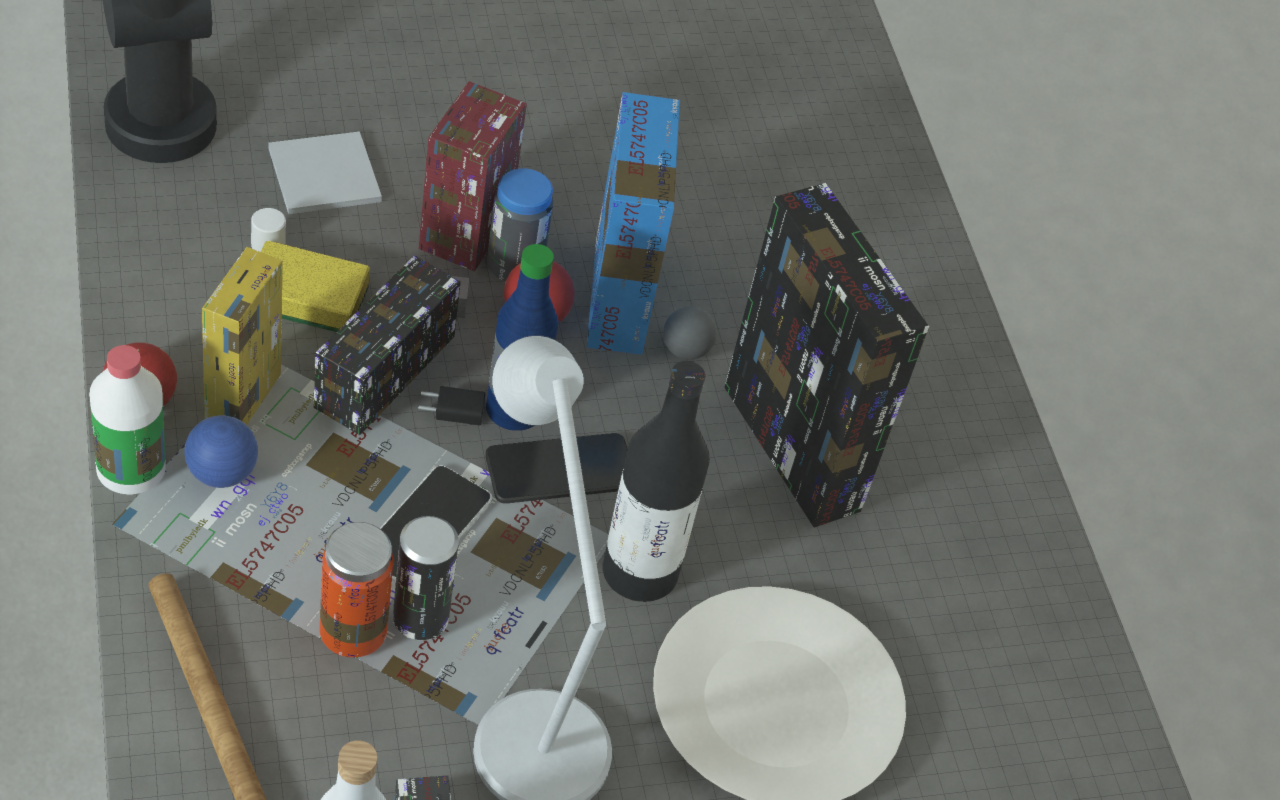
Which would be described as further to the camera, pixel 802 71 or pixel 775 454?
pixel 802 71

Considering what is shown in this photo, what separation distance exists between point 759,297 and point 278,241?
1.737 ft

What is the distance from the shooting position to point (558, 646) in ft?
6.712

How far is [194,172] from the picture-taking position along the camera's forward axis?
7.776 ft

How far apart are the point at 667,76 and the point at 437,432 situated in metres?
0.621

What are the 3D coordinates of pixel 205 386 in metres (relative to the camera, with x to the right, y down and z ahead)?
(-0.426, -0.013, 2.109)

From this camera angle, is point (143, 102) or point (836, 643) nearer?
point (836, 643)

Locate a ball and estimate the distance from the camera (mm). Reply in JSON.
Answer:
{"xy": [221, 451], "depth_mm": 2056}

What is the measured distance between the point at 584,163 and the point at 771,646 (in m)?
0.668

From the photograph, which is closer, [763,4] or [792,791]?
[792,791]

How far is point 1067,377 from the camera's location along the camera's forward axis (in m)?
3.469

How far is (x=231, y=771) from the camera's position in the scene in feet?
6.198

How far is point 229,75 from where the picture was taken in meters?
2.474

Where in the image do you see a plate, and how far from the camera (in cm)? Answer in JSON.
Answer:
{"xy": [779, 696], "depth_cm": 204.0}

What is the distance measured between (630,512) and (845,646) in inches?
10.17

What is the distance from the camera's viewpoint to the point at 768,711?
202.8 centimetres

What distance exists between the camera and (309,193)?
236.2 cm

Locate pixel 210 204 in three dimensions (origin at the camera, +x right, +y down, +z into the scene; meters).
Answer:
(-0.468, -0.213, 2.343)

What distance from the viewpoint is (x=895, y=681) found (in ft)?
6.724
